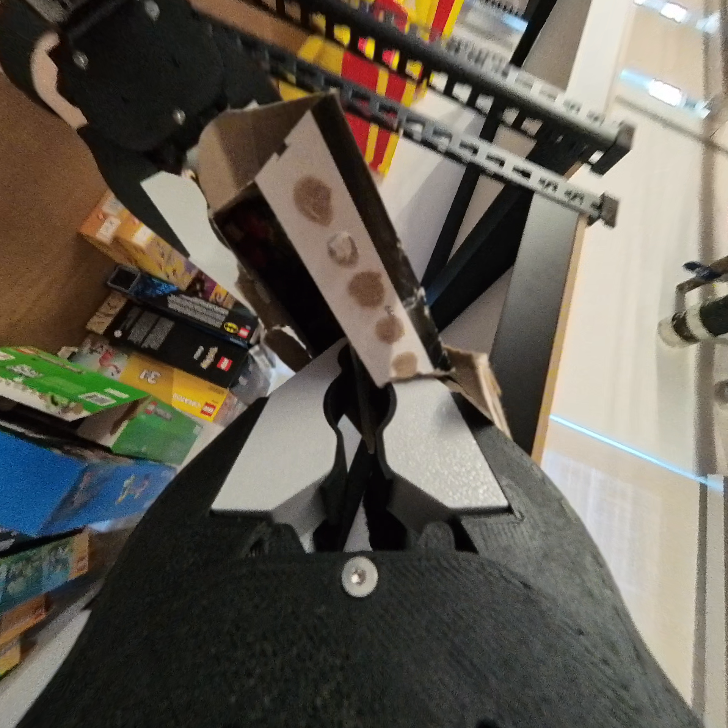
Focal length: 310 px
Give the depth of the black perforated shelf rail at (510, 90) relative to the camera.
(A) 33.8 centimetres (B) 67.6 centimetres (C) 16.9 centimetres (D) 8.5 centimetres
(A) 33.8 centimetres
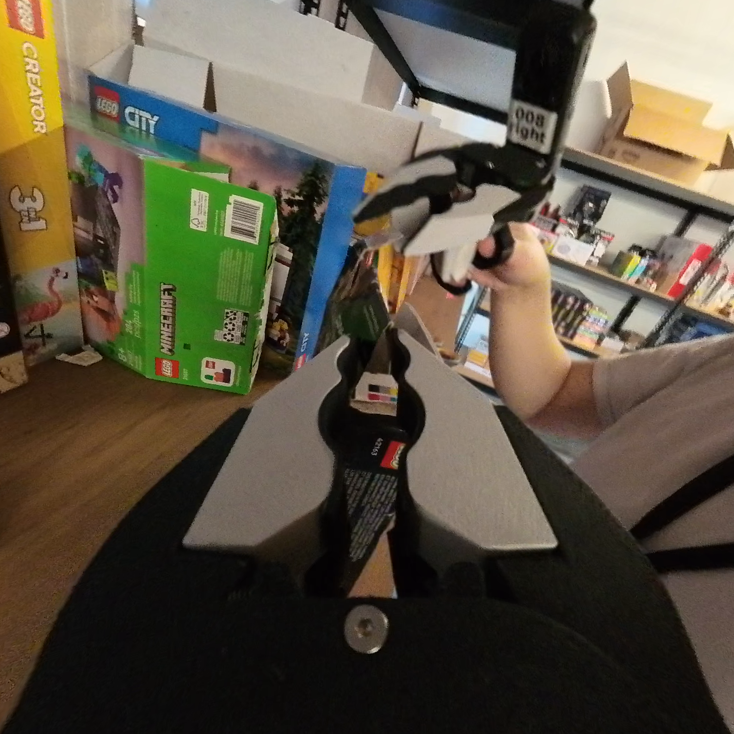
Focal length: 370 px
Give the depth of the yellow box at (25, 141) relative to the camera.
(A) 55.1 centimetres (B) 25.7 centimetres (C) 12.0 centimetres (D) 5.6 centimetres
(B) 25.7 centimetres
